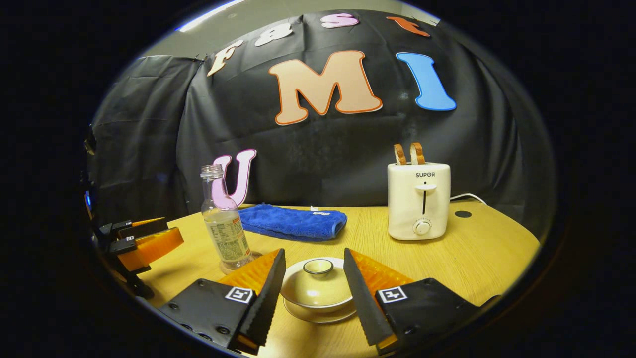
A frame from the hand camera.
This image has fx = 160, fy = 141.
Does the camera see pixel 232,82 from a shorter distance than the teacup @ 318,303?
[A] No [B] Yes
[A] No
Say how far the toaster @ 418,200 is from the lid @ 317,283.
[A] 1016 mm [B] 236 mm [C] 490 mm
[B] 236 mm
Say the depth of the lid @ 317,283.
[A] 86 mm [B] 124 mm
[B] 124 mm
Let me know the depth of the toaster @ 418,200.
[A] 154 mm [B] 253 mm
[B] 253 mm
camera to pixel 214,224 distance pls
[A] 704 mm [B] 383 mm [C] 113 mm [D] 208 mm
[D] 208 mm
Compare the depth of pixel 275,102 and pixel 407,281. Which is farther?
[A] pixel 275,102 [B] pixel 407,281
[A] pixel 275,102
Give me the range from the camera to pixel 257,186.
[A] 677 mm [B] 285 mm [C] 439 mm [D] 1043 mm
[A] 677 mm
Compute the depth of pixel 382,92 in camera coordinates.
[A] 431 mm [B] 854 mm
[A] 431 mm
